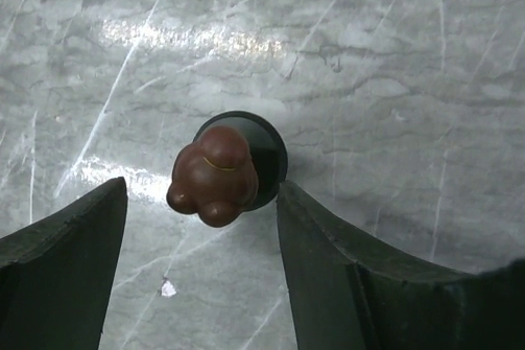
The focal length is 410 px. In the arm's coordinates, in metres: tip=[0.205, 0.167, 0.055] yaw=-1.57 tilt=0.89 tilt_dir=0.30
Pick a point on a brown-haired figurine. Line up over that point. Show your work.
Brown-haired figurine: at (230, 172)
Going straight down, the gripper lands at: (199, 189)
Offset right in the picture: about 0.014 m
Offset up in the picture: about 0.008 m
Picture right, in the arm's axes = (cos(yaw), sin(yaw)) = (cos(-1.57), sin(-1.57)) = (0.001, -1.000)
Picture up, in the arm's axes = (-sin(yaw), cos(yaw)) = (1.000, 0.001)
Move = offset right * picture right + offset up * picture up = 0.014 * (0.001, -1.000) + 0.008 * (1.000, 0.001) = (0.008, -0.014) m
Target = tip + move = (0.205, 0.167) + (0.008, -0.014) = (0.213, 0.153) m
Length of the move = sqrt(0.008^2 + (-0.014)^2) = 0.016 m
Lined up already (within 0.02 m)? 0.016 < 0.02, so yes
